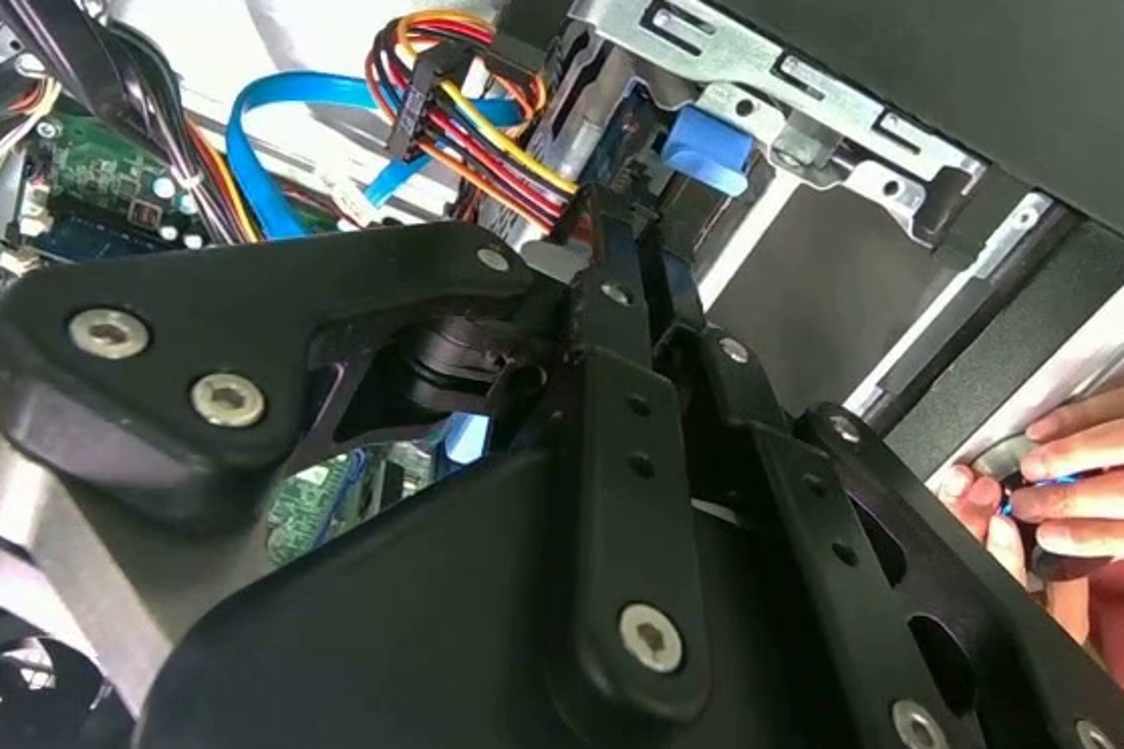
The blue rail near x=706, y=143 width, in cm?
Approximately 1.2cm.
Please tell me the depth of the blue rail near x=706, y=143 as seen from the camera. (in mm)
Approximately 152mm.
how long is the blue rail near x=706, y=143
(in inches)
Approximately 0.7in.
